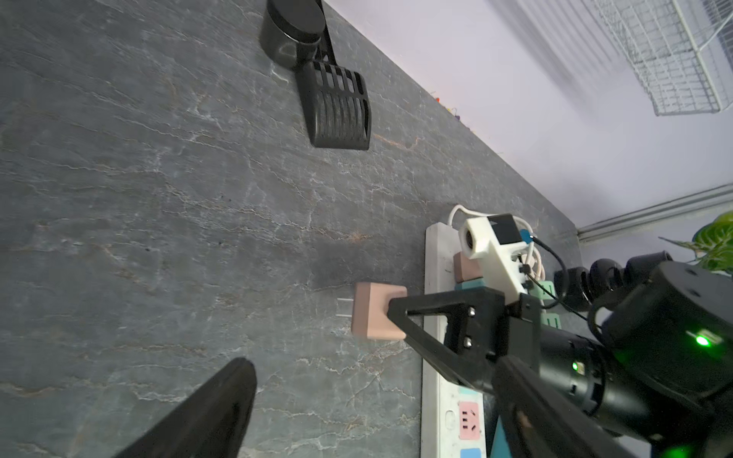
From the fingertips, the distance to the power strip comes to 249mm.
